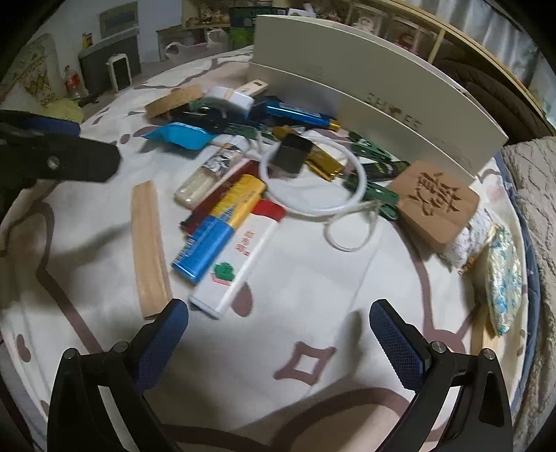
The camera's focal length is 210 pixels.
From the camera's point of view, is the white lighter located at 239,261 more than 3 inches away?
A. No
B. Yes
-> B
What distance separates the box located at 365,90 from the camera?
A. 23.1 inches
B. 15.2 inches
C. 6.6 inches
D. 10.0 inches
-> C
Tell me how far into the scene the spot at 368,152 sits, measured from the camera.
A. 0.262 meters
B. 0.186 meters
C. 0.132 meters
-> B
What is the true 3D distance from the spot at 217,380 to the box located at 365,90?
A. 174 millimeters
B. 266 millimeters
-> B
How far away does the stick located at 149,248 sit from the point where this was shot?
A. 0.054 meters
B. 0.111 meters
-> B
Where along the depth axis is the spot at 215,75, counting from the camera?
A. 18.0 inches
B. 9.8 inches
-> B
